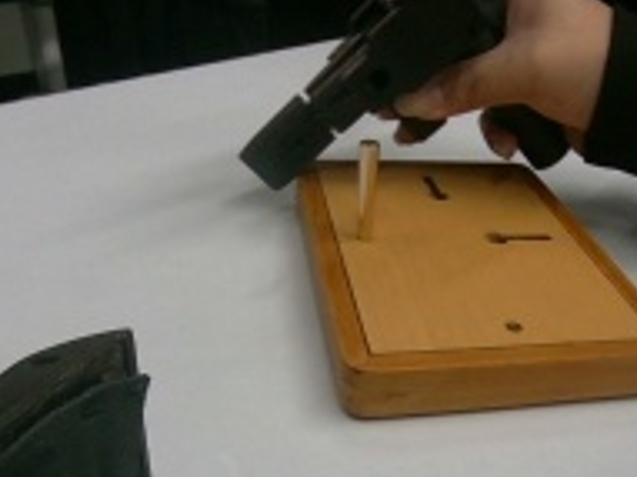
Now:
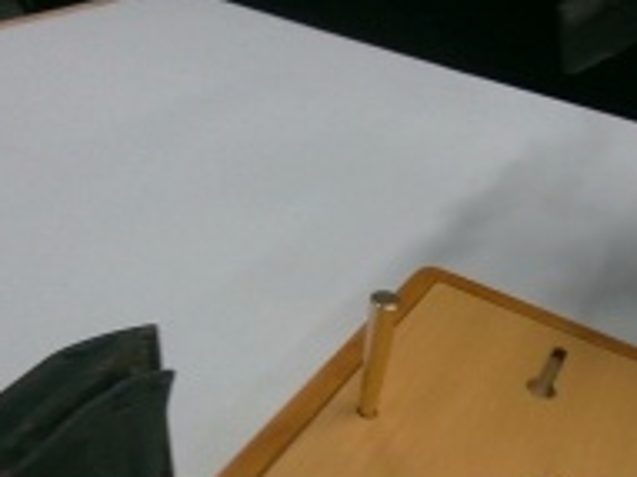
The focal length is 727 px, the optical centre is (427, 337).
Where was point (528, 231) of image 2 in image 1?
out of view
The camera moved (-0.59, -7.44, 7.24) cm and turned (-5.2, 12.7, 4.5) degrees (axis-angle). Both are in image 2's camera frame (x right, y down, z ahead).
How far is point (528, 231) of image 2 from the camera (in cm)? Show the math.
In image 1: out of view, so can't triangulate
Estimated depth ~ 35.6 cm
